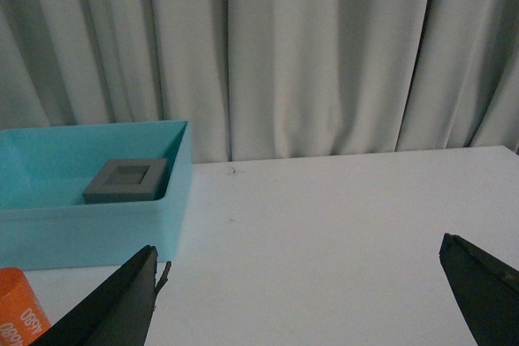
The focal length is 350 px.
lateral correction for the orange cylinder = Left
the orange cylinder distance along gripper axis = 5.4 inches
